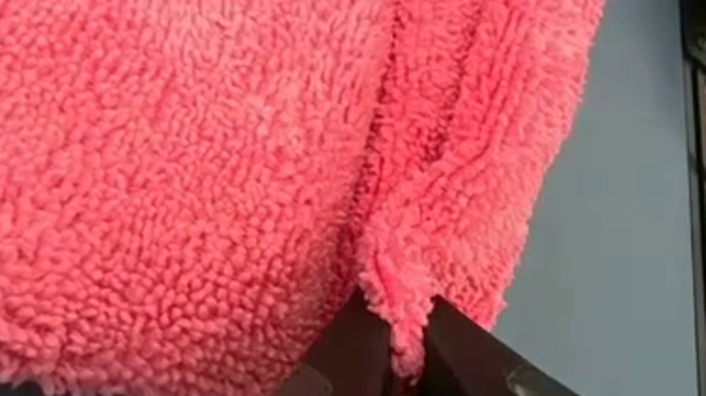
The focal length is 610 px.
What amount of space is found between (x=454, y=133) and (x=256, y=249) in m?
0.044

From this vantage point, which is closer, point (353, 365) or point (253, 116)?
point (353, 365)

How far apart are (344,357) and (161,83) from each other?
0.064 metres

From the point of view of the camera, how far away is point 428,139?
0.120m

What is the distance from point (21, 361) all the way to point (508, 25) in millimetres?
109

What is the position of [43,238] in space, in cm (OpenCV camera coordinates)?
(-5.1, 0.7, 9.8)

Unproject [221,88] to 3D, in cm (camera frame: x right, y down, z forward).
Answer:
(-2.5, -2.1, 11.6)

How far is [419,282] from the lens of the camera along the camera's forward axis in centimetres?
9.8

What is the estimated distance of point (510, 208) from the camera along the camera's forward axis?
112 millimetres

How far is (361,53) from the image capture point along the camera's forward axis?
0.127 m

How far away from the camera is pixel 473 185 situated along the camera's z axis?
11.1cm

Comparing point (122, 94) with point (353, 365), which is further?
point (122, 94)

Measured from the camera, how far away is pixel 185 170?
111 mm

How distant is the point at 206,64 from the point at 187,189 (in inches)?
0.98

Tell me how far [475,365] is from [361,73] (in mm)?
70

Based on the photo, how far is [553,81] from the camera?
0.123m

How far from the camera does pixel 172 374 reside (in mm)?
103

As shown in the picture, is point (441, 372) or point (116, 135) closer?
point (441, 372)

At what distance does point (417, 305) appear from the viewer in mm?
93

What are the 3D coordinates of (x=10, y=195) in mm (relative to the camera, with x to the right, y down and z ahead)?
(-56, 0, 96)
